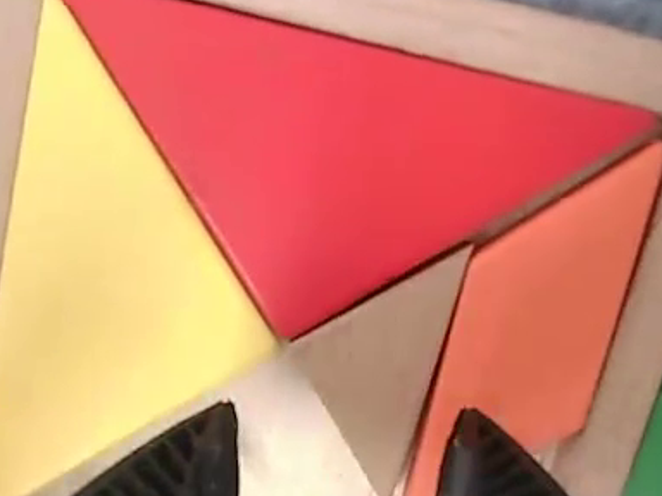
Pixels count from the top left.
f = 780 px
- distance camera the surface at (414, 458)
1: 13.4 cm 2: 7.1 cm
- 1: 13.4 cm
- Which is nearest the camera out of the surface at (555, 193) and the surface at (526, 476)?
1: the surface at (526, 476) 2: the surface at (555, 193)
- 1: the surface at (526, 476)
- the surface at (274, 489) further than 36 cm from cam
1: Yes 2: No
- 2: No
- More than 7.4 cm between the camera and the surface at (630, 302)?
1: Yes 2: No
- 1: Yes
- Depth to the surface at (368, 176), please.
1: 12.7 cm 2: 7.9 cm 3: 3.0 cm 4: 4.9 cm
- 1: 12.7 cm
